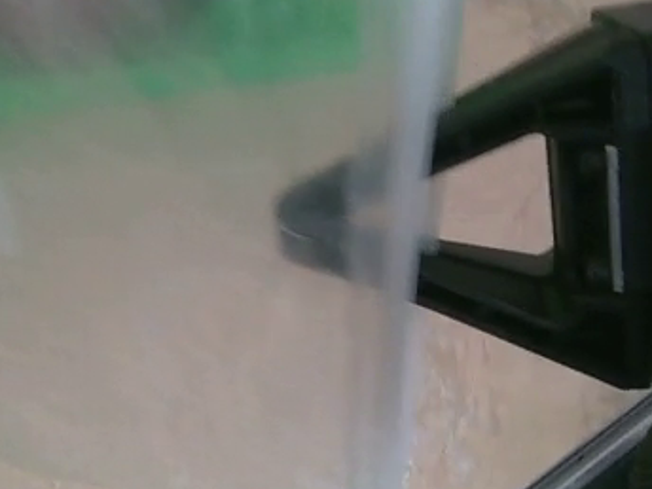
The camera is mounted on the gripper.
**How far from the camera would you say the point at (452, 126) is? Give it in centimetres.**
14.6 centimetres

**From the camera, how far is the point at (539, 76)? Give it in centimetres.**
13.3 centimetres

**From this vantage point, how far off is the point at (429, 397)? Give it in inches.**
17.8 inches

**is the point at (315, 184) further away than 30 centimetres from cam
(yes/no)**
no

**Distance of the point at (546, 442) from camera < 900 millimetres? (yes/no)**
yes

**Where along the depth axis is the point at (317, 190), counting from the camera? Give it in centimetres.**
16.0 centimetres

